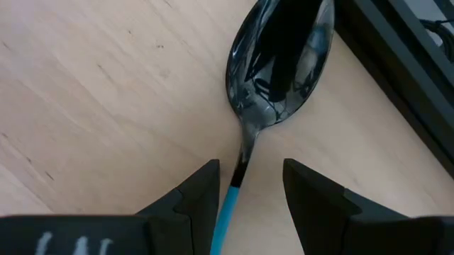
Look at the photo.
Judging by the picture, is the gripper right of the spoon at column 281, row 46 or left of it?
Answer: left
To get to the spoon at column 281, row 46, does the light blue handle at column 229, row 204 need to travel up or down in the frame?
Answer: up
